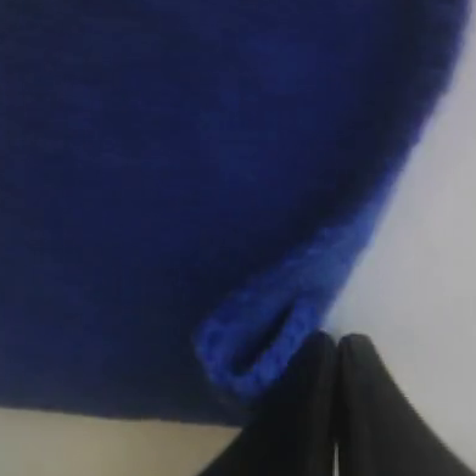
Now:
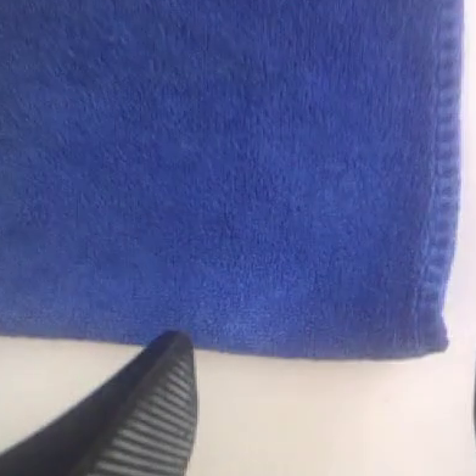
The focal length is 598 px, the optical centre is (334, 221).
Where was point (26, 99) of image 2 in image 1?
out of view
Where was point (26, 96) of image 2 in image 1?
out of view
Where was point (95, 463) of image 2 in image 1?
on the gripper
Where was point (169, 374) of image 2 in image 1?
on the gripper
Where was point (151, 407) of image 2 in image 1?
on the gripper
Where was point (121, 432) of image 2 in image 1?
on the gripper
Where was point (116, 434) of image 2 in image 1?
on the gripper
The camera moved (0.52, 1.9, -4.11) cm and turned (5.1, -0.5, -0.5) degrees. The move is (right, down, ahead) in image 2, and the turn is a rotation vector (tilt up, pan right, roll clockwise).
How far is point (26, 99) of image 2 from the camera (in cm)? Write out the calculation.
Same point in image 1: out of view, so can't triangulate
Depth ≈ 15.1 cm
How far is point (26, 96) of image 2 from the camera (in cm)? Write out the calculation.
Same point in image 1: out of view, so can't triangulate
Depth ≈ 15.1 cm
